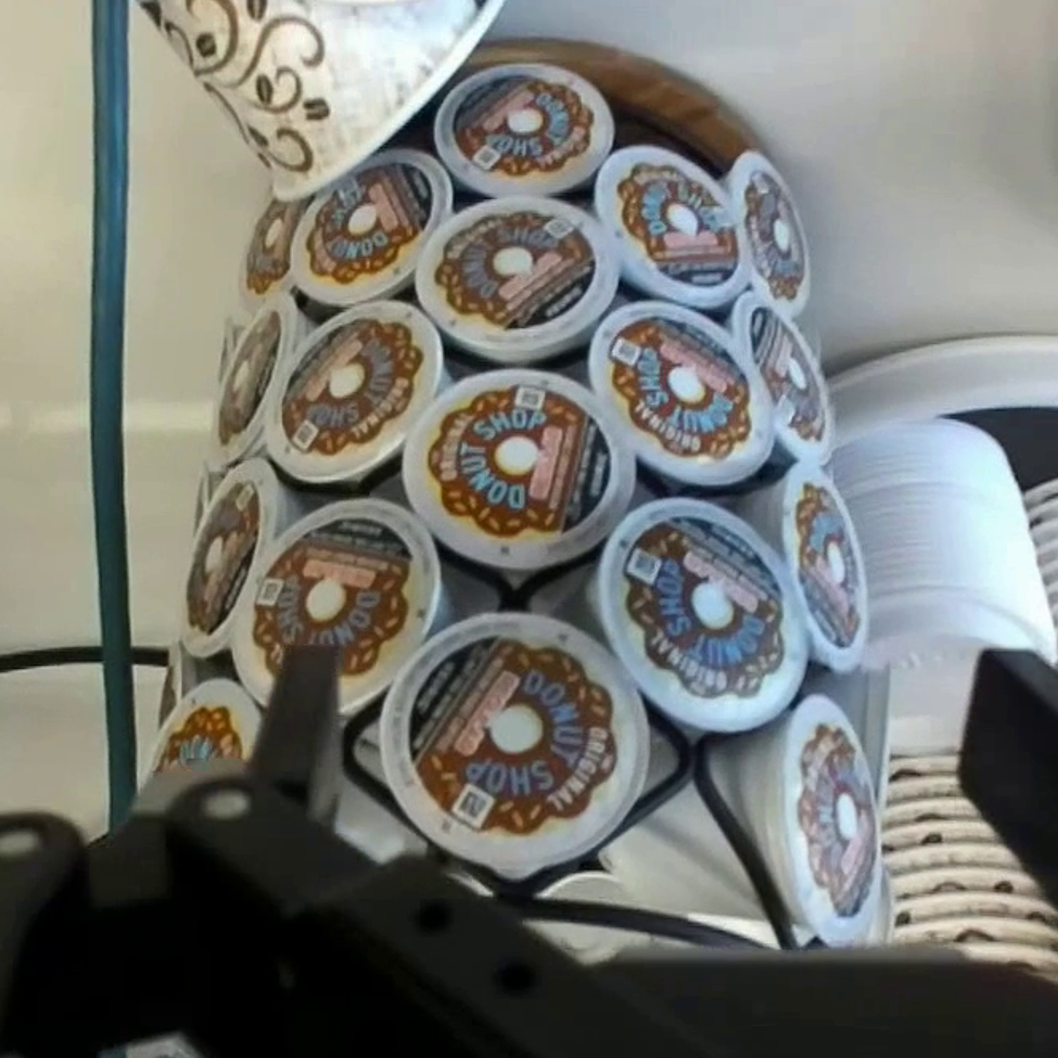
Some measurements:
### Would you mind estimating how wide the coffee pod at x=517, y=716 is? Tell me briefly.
Width-wise, the coffee pod at x=517, y=716 comes in at 5.0 centimeters.

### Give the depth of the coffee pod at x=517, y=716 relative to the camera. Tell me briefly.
The coffee pod at x=517, y=716 is at a depth of 22.1 centimeters.

